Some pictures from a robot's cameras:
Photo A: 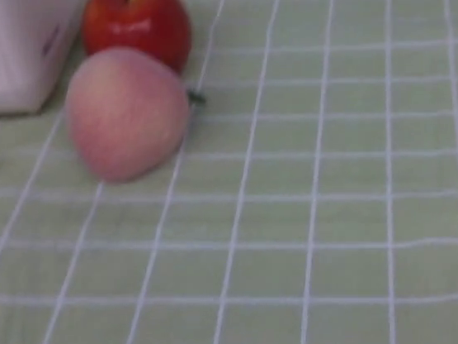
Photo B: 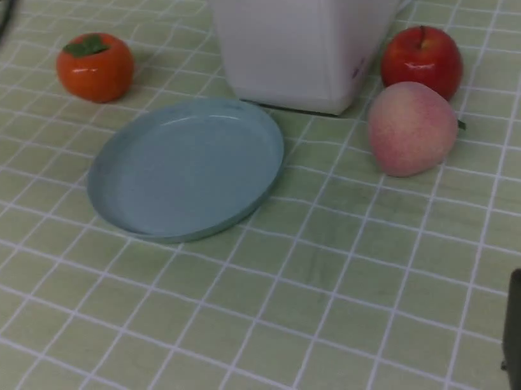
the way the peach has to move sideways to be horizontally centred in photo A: right.
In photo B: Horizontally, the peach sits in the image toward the right.
